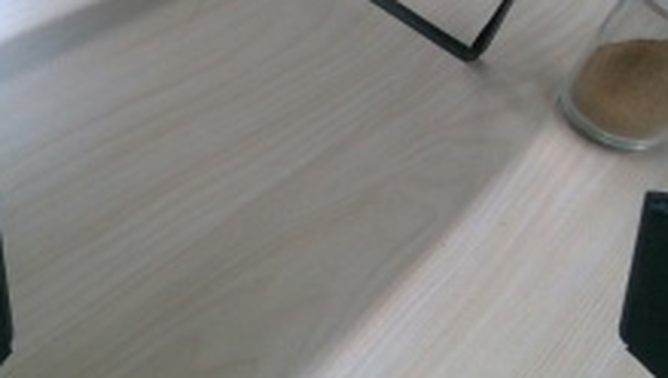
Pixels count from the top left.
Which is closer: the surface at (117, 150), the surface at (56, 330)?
The surface at (56, 330) is in front.

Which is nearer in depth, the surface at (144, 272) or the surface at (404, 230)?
The surface at (144, 272), by the look of it.

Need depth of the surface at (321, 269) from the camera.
Close to 26.5 centimeters.

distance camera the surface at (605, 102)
33.5 centimeters.

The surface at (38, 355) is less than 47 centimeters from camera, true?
yes

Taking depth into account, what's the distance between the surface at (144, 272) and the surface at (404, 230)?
11.1 centimeters or so.

